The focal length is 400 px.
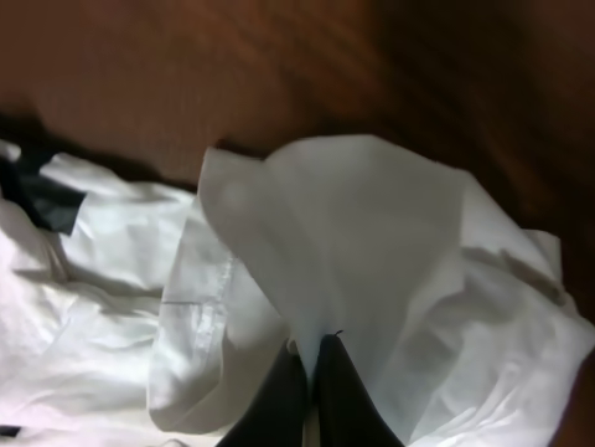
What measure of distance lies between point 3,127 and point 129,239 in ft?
0.265

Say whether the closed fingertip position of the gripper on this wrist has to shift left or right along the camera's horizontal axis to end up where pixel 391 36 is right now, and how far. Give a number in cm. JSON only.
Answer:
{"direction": "right", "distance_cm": 4.6}

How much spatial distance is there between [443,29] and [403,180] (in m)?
0.089

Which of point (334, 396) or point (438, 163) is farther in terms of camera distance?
point (438, 163)

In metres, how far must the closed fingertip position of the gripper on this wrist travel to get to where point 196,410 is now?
0.100

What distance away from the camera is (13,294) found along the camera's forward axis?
0.542 ft

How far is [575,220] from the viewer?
9.01 inches

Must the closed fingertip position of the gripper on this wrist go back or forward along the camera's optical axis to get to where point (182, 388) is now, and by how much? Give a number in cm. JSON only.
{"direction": "forward", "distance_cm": 7.9}

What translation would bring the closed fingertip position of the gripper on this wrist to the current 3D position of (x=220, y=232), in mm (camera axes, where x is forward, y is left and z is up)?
(86, 38, 30)

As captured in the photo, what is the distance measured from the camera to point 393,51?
0.686 feet

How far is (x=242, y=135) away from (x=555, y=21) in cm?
18.7

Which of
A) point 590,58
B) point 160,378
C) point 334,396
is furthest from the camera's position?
point 590,58

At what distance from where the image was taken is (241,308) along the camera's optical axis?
17.7cm

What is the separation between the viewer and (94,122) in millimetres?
195

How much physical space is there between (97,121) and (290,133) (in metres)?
0.093

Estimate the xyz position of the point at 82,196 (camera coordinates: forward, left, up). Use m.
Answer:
(0.175, 0.092, 0.011)

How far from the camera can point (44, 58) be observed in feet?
0.624

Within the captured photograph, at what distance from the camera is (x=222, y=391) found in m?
0.174

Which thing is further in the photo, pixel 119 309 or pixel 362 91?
pixel 362 91

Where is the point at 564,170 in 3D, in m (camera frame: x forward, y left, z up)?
(0.226, -0.155, 0.031)

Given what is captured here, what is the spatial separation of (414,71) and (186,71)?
0.118m

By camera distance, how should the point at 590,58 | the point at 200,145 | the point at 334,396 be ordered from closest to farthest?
the point at 334,396 → the point at 200,145 → the point at 590,58

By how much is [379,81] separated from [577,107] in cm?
11.9

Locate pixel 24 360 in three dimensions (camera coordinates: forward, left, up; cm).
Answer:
(16.9, 11.3, -5.6)

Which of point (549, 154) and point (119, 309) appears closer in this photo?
point (119, 309)

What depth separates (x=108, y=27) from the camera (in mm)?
193

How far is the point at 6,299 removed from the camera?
0.546 ft
